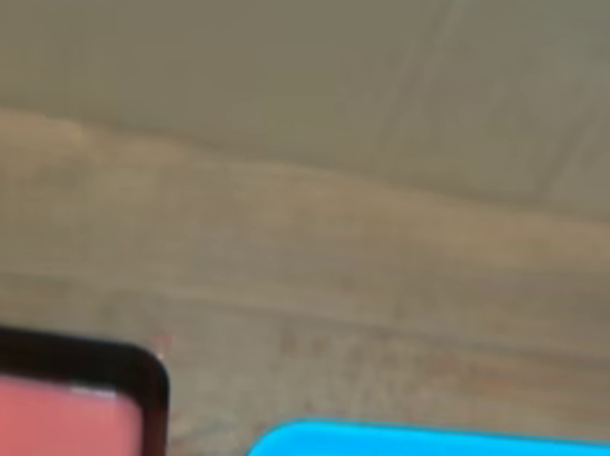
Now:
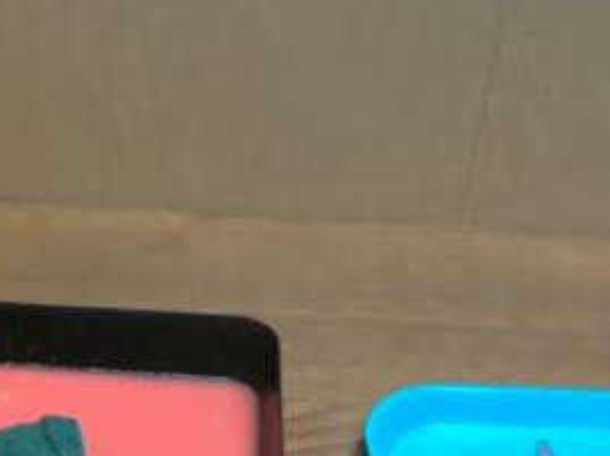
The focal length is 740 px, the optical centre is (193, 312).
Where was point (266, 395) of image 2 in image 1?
[152, 419]
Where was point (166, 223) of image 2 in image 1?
[67, 140]
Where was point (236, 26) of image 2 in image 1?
out of view
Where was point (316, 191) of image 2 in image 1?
[232, 120]
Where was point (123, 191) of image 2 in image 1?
[22, 89]
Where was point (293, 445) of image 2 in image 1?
out of view
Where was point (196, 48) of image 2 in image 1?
out of view
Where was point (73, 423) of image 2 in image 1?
out of view
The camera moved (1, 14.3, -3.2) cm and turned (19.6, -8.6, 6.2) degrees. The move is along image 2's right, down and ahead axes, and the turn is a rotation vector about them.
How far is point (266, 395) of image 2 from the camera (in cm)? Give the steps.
In image 1: (152, 419)
Lens distortion: small
Without the rotation = (152, 419) rotated by (-19.6, 8.6, -6.2) degrees = (294, 702)
Disparity in y = 702 - 395 = 307 px
Pixels from centre = 702 - 312 = 390 px
Depth = (focal length × move down - pixels from centre × move ahead) / disparity = (740 × 14.3 - 390 × (-3.2)) / 307 = (10582 - (-1248)) / 307 = 11830 / 307 = 38.5 cm
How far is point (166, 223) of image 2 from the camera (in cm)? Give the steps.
In image 1: (67, 140)
Lens distortion: small
Without the rotation = (67, 140) rotated by (-19.6, 8.6, -6.2) degrees = (178, 405)
Disparity in y = 405 - 223 = 182 px
Pixels from centre = 405 - 312 = 93 px
Depth = (focal length × move down - pixels from centre × move ahead) / disparity = (740 × 14.3 - 93 × (-3.2)) / 182 = (10582 - (-297.6)) / 182 = 10879.6 / 182 = 59.8 cm
